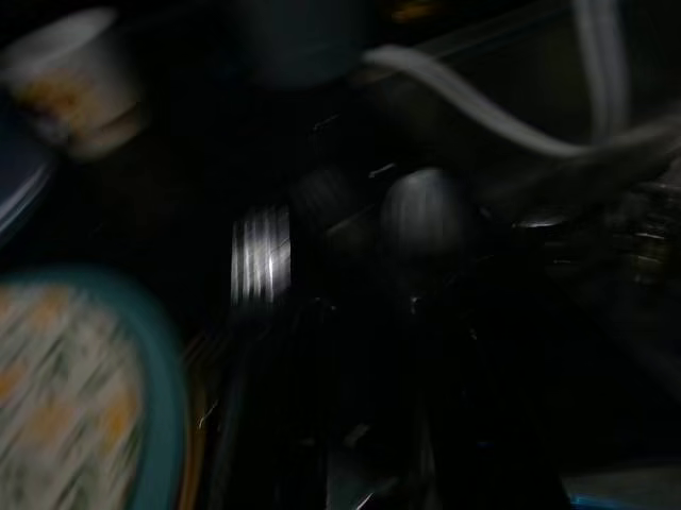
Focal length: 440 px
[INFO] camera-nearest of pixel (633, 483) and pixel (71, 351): Pixel (633, 483).
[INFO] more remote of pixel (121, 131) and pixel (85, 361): Pixel (121, 131).
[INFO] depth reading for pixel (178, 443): 0.156 meters.
